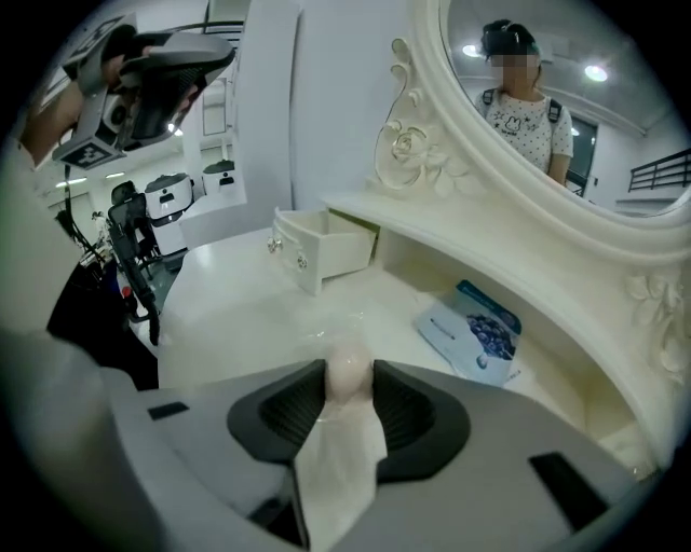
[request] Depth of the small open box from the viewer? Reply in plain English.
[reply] 0.187 meters.
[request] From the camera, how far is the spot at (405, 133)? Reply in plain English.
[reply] Its depth is about 0.213 meters.
